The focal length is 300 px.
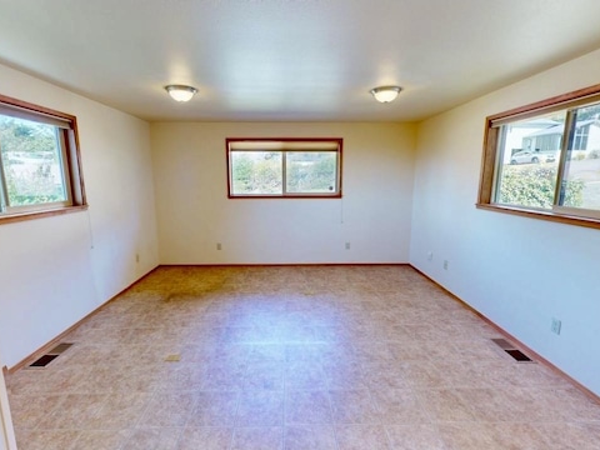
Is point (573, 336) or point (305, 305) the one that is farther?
point (305, 305)

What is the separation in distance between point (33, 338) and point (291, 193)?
348 cm

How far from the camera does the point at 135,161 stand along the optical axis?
159 inches

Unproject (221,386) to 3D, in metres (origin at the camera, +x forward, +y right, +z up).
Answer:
(2.09, -0.56, -1.14)

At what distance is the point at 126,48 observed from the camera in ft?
6.15

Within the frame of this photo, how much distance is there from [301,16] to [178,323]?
2.81m

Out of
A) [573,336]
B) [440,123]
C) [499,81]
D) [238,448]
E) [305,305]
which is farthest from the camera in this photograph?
[440,123]

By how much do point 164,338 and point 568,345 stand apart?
3227 mm

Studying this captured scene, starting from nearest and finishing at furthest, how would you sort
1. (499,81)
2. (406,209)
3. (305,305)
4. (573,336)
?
1. (573,336)
2. (499,81)
3. (305,305)
4. (406,209)

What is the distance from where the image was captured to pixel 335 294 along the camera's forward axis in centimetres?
377

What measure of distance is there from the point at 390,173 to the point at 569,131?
8.36ft

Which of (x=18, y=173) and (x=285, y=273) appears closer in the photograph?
(x=18, y=173)

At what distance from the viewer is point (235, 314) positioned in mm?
3193

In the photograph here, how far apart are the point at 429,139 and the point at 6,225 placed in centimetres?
476

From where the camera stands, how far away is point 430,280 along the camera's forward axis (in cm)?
428

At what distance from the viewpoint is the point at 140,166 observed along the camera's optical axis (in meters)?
4.18

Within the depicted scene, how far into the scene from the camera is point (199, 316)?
3121 millimetres

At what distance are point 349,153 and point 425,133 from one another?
1.13 meters

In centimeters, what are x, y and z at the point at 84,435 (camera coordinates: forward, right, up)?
(167, -124, -121)

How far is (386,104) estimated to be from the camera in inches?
137

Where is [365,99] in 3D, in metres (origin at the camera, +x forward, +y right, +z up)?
(3.24, 0.70, 1.36)

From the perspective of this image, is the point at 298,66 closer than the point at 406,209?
Yes

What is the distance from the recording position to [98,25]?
160 centimetres
